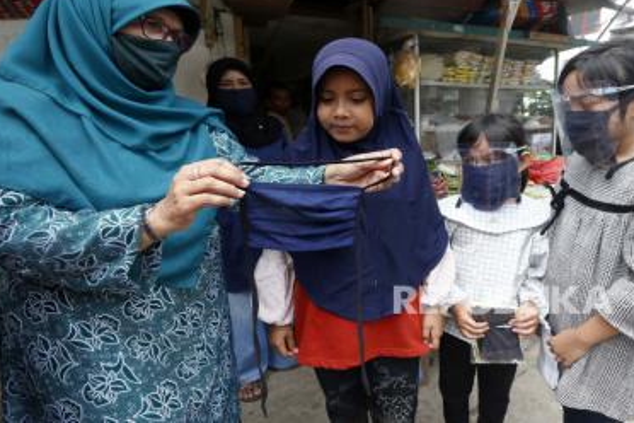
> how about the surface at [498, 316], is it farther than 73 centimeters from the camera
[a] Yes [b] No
[a]
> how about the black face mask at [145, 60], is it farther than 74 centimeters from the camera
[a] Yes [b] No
[a]
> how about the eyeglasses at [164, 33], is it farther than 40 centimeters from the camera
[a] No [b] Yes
[b]
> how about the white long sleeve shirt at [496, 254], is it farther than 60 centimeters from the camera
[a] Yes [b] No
[a]
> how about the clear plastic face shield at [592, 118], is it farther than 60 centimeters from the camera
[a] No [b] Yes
[b]
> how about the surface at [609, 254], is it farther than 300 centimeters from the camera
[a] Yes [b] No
[b]
